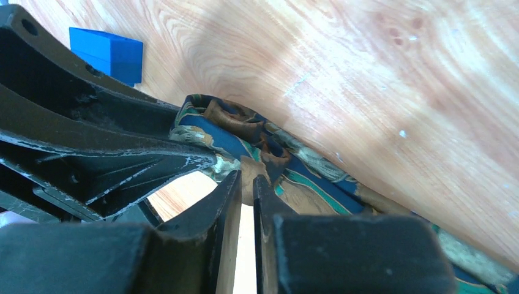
Does the extended centerline of the gripper come within 4.4 centimetres of the fabric at (216, 125)? yep
Say the depth of the fabric at (216, 125). About 15.7 centimetres.
